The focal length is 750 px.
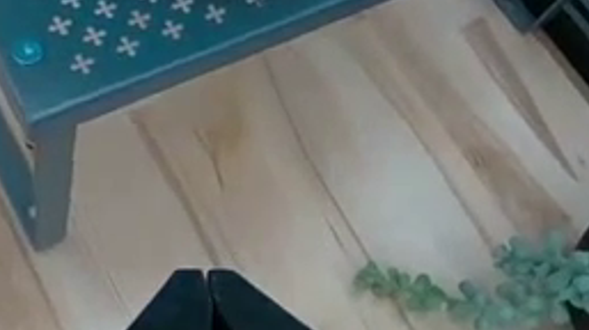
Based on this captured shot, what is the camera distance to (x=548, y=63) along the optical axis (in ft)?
1.52

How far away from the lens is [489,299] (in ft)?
1.22

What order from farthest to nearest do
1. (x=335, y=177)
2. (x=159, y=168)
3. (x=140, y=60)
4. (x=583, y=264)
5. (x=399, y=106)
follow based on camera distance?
(x=399, y=106)
(x=335, y=177)
(x=159, y=168)
(x=583, y=264)
(x=140, y=60)

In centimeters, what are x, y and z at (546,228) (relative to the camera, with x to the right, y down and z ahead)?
(12.5, 3.3, 41.5)

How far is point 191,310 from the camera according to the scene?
0.288ft

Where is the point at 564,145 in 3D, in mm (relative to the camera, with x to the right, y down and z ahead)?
(142, -10, 442)

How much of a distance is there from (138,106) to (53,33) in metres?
0.15

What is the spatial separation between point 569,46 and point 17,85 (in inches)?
13.72

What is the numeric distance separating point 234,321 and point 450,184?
33.5 centimetres

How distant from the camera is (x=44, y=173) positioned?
0.827 feet

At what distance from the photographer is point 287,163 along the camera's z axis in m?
0.39

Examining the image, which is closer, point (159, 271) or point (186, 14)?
point (186, 14)

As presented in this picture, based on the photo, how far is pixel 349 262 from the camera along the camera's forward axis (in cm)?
37.5

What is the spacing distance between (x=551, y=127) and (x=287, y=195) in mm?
159

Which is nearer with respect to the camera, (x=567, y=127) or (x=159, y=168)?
(x=159, y=168)

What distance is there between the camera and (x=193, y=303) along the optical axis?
0.09m

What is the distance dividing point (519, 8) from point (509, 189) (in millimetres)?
119

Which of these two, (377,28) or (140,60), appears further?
(377,28)

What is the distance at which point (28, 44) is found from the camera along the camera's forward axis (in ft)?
0.72

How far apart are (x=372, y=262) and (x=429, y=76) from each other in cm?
12.0

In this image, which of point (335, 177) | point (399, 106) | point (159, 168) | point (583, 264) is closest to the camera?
point (583, 264)

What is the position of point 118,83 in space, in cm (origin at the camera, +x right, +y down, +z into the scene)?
(-5.4, -2.5, 22.4)

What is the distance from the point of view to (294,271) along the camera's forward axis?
0.36 metres
